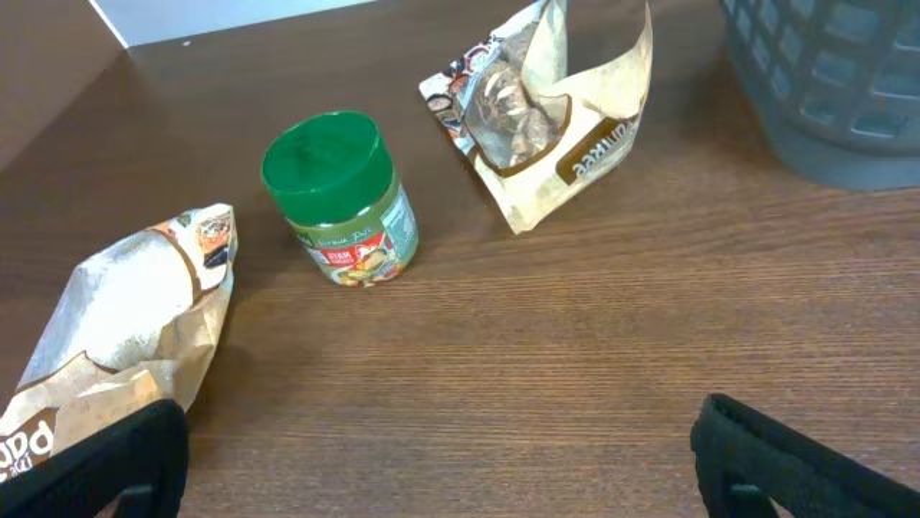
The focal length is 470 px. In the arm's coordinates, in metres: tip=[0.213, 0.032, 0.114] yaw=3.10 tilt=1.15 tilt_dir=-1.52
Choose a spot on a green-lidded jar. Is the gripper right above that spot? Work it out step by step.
Green-lidded jar: at (341, 197)
Going straight down, the gripper lands: below the image
Offset right in the image ≈ -0.071 m
Offset up in the image ≈ 0.135 m
Image right, in the arm's axes = (cos(yaw), sin(yaw)) = (cos(3.10), sin(3.10)) = (-0.999, 0.042)
Image up, in the arm's axes = (-sin(yaw), cos(yaw)) = (-0.042, -0.999)
Move = offset right · image right + offset up · image up = -0.071 · (-0.999, 0.042) + 0.135 · (-0.042, -0.999) = (0.065, -0.138) m
New position = tip + move = (0.213, 0.032) + (0.065, -0.138) = (0.278, -0.106) m
Length of the move = √(0.065² + (-0.138)²) = 0.153 m
Lined up (within 0.02 m)? 0.153 ≥ 0.02, so no
